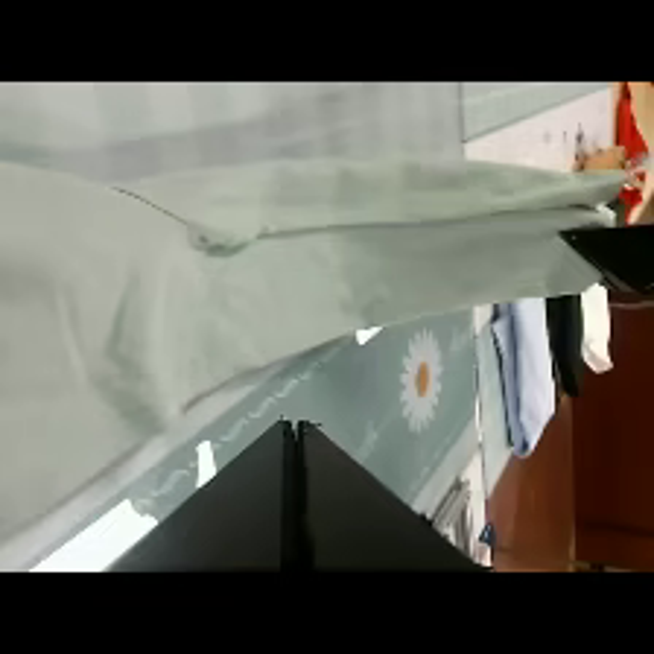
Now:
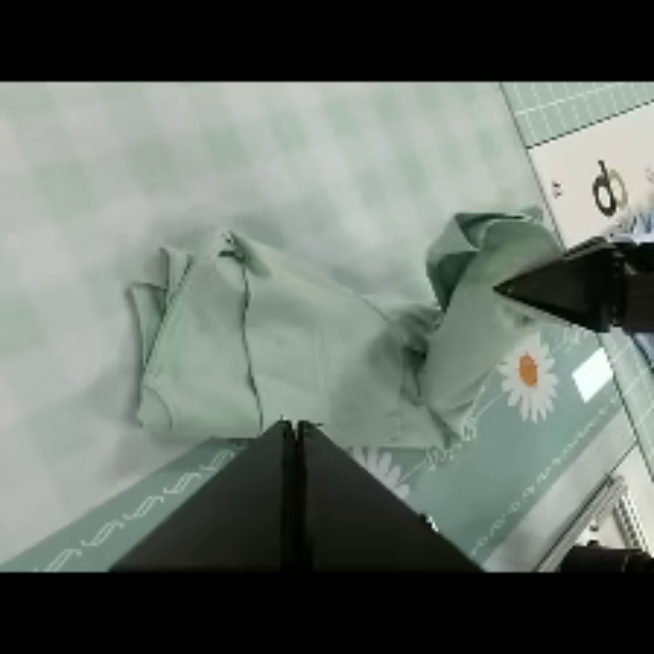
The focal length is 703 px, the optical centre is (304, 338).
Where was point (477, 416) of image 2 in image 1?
[377, 428]
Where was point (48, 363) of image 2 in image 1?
out of view
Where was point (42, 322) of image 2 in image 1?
out of view
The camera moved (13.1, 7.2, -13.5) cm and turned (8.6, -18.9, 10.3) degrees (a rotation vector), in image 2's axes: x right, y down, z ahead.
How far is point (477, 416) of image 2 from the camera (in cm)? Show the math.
Same point in image 1: (377, 428)
Lens distortion: small
Corrected for the turn = (377, 428) rotated by (-8.6, 18.9, -10.3) degrees = (663, 514)
Parallax in x = 663 - 477 = 186 px
Pixels from centre = 663 - 304 = 359 px
Depth = (focal length × move right - pixels from centre × move ahead) / parallax = (703 × 13.1 - 359 × (-13.5)) / 186 = (9209.3 - (-4846.5)) / 186 = 14055.8 / 186 = 75.6 cm
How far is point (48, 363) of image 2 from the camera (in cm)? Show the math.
Same point in image 1: out of view, so can't triangulate
Depth ≈ 47.6 cm
